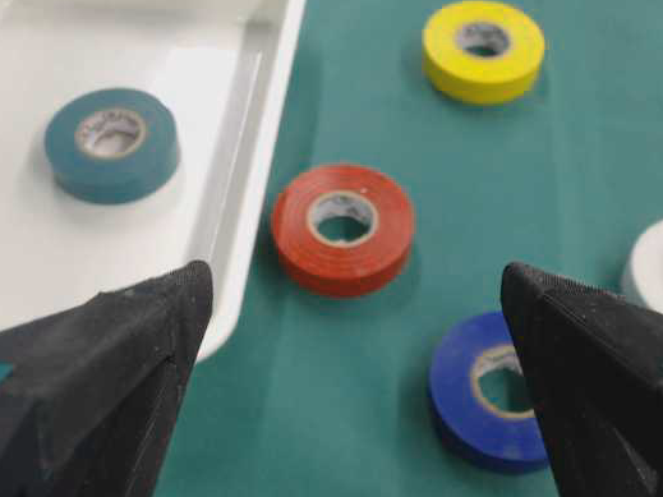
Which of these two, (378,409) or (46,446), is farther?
(378,409)

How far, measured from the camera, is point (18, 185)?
1.487 ft

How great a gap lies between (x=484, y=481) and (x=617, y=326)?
0.261m

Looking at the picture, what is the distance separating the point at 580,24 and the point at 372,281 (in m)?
0.256

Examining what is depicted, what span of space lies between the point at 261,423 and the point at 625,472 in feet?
0.874

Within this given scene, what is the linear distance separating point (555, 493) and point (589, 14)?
1.090 feet

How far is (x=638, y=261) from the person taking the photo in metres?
0.408

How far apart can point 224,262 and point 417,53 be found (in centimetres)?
21.0

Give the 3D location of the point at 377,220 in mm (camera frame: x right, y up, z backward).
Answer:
(24, 15, -421)

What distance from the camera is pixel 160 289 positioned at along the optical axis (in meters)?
0.139

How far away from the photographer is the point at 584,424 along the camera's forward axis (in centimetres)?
13.4

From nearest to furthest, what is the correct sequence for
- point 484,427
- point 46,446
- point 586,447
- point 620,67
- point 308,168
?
1. point 46,446
2. point 586,447
3. point 484,427
4. point 308,168
5. point 620,67

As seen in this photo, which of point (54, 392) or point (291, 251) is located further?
point (291, 251)

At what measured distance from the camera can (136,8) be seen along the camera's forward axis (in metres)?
0.538

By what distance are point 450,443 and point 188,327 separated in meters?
0.241

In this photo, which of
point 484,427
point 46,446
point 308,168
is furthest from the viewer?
point 308,168

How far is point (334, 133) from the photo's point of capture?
18.86 inches

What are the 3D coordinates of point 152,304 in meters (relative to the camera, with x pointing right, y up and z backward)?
(-0.029, -0.009, -0.131)

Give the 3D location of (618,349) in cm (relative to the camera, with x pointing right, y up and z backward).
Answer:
(3.9, -1.4, -11.0)

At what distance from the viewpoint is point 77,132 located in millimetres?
446

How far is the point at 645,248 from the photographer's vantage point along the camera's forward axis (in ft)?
1.353

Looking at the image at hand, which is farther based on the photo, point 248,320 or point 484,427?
point 248,320

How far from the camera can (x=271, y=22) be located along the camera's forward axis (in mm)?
531
